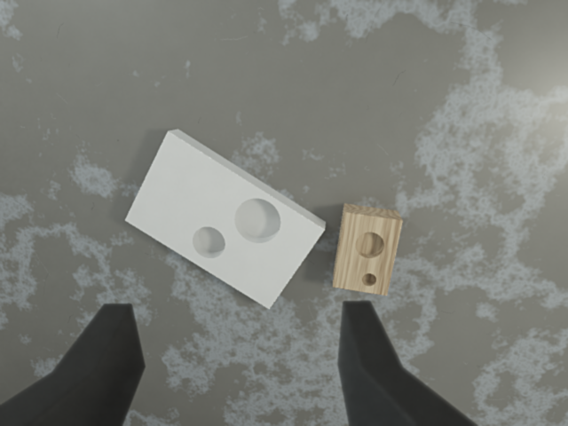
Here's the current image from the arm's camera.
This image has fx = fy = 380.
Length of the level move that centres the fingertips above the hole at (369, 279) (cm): 13.9 centimetres
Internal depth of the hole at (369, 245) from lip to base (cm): 1.1 centimetres
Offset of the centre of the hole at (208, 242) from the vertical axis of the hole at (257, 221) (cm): 6.3 centimetres
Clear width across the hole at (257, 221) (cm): 5.1 centimetres
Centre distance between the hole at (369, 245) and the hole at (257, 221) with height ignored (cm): 12.1 centimetres
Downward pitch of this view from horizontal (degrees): 71 degrees
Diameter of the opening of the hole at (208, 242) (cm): 3.8 centimetres
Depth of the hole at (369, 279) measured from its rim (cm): 1.1 centimetres
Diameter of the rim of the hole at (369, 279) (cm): 1.5 centimetres
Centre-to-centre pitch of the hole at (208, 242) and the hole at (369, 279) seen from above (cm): 18.0 centimetres
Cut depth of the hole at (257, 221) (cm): 1.7 centimetres
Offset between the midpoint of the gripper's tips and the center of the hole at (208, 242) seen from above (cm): 15.0 centimetres
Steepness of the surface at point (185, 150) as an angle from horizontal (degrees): 1 degree
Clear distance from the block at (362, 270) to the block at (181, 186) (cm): 1.7 centimetres
